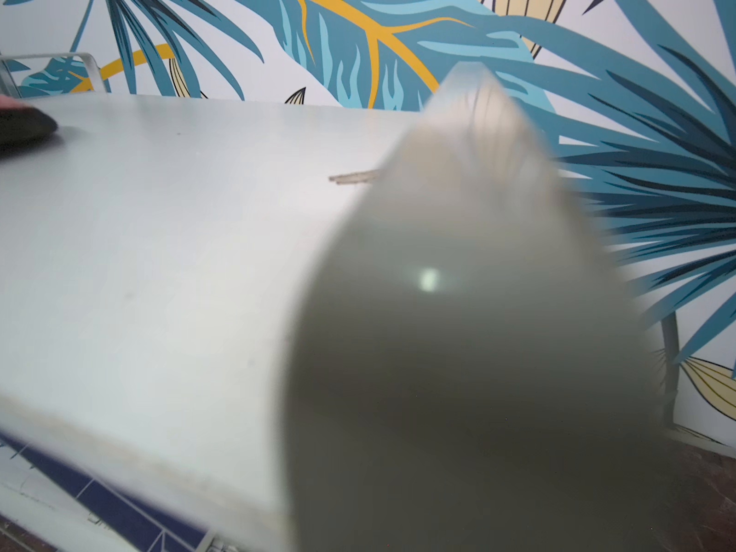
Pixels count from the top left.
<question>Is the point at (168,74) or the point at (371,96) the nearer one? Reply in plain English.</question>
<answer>Looking at the point at (168,74) and the point at (371,96), the camera sits closer to the point at (371,96).</answer>
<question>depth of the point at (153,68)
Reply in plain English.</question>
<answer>The range from the camera to the point at (153,68) is 41.9 cm.</answer>
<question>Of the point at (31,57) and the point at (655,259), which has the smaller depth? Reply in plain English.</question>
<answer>In the depth comparison of the point at (31,57) and the point at (655,259), the closer one is the point at (655,259).</answer>
